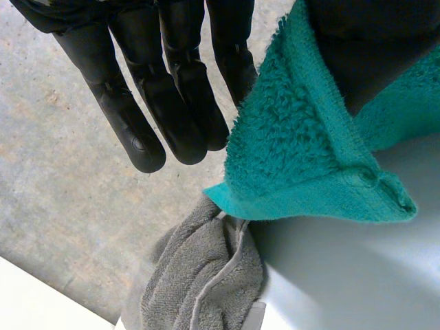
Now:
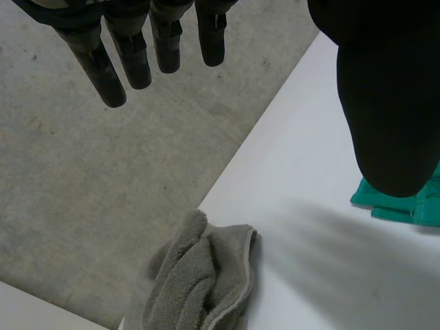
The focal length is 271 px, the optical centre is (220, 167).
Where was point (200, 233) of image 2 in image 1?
[214, 214]
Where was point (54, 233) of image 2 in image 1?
[60, 212]
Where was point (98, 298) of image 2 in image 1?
[99, 286]
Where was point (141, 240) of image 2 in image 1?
[149, 229]
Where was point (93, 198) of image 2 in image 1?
[103, 179]
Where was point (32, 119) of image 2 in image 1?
[49, 93]
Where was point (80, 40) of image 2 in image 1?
on the gripper
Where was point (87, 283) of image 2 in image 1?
[89, 269]
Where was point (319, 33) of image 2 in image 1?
hidden
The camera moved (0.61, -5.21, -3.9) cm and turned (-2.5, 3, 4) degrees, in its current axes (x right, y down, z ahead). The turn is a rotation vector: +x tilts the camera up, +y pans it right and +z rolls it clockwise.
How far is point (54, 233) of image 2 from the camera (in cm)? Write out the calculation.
Match in image 1: (60, 212)
Lens distortion: small
Corrected for the turn = (60, 212) rotated by (2.5, -3, -4) degrees = (45, 213)
Shift in y = 213 - 233 = -20 px
Pixels from centre = 213 - 167 = 46 px
Depth = (focal length * move down - pixels from centre * move ahead) / shift = (271 * (-5.21) - 46 * (-3.9)) / (-20) = (-1411.91 - (-179.4)) / (-20) = -1232.51 / (-20) = 61.6 cm
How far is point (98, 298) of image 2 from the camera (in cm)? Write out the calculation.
Match in image 1: (99, 286)
Lens distortion: small
Corrected for the turn = (99, 286) rotated by (2.5, -3, -4) degrees = (92, 283)
Shift in y = 283 - 298 = -15 px
Pixels from centre = 283 - 167 = 116 px
Depth = (focal length * move down - pixels from centre * move ahead) / shift = (271 * (-5.21) - 116 * (-3.9)) / (-15) = (-1411.91 - (-452.4)) / (-15) = -959.51 / (-15) = 64.0 cm
